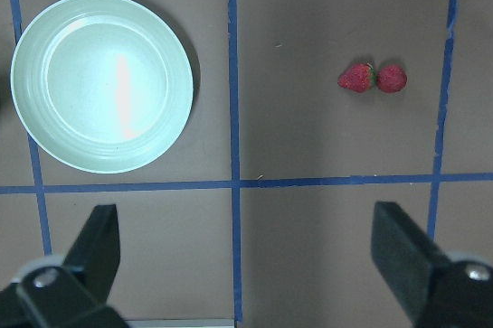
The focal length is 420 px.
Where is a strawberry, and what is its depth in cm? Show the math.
Location: (358, 79)
Opposite edges: (342, 86), (374, 70)
Size in the image = √((374 − 342)² + (86 − 70)²) = 36 px
Actual size ≈ 3.7 cm
Depth = focal length × actual size ÷ size in the image = 420 × 3.7 ÷ 36 = 43.2 cm
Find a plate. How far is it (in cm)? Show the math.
Location: (101, 79)
Opposite edges: (11, 83), (192, 83)
Size in the image = 192 − 11 = 181 px
Actual size ≈ 19.7 cm
Depth = focal length × actual size ÷ size in the image = 420 × 19.7 ÷ 181 = 45.7 cm
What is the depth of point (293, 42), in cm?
47.1
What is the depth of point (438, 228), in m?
0.521
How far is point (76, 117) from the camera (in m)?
0.488
